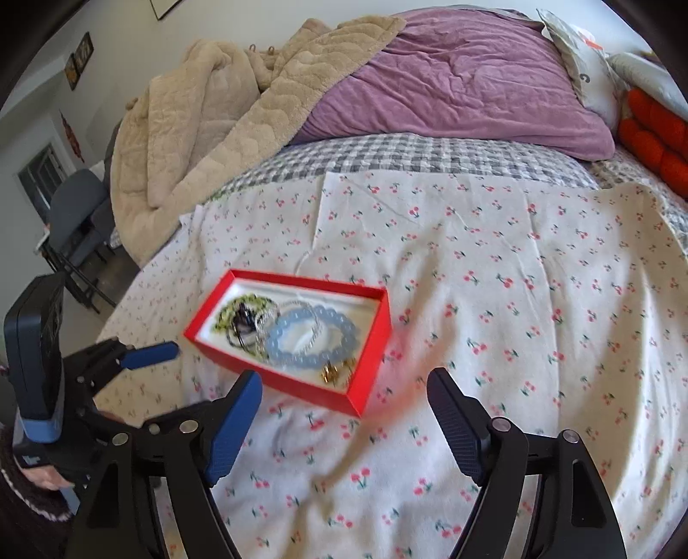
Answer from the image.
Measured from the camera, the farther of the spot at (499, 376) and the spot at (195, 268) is the spot at (195, 268).
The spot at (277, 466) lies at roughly 18.4 cm from the camera.
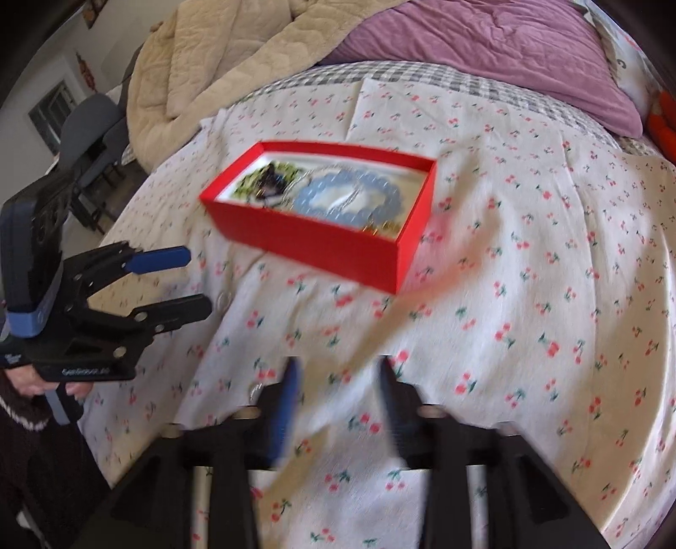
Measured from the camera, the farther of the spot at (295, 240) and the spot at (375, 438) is the spot at (295, 240).
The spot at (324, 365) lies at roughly 16.0 cm from the camera.
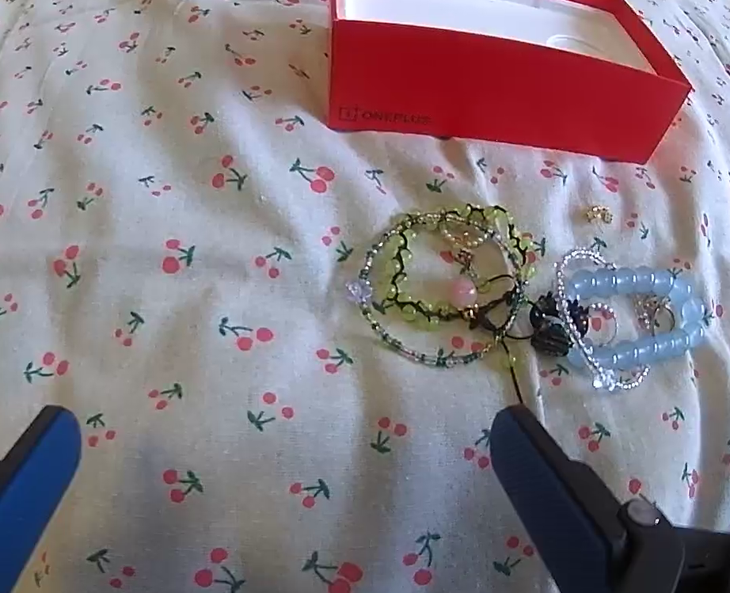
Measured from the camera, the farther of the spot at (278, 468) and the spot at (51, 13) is the spot at (51, 13).
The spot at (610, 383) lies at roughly 17.3 cm from the camera.
